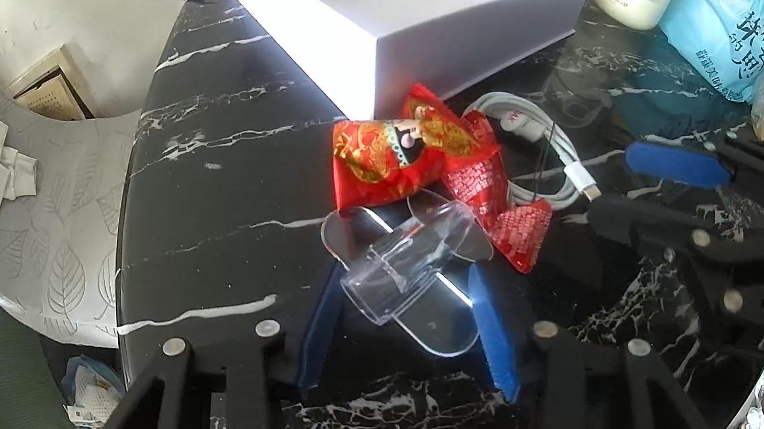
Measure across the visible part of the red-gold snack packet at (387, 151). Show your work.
Actual span ≈ 5.6 cm
Edge pixels: (334, 177), (459, 118)
Span in pixels = sqrt((459 - 334)^2 + (177 - 118)^2) = 138 px
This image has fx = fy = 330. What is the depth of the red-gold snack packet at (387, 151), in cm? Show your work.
Distance from the camera = focal length * actual span / span in pixels = 330 * 5.6 / 138 = 13.4 cm
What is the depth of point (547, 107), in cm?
19.1
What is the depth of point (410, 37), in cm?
12.6
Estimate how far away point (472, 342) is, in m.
0.116
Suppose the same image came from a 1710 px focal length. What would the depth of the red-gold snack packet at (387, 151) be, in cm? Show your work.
Distance from the camera = focal length * actual span / span in pixels = 1710 * 5.6 / 138 = 69.4 cm
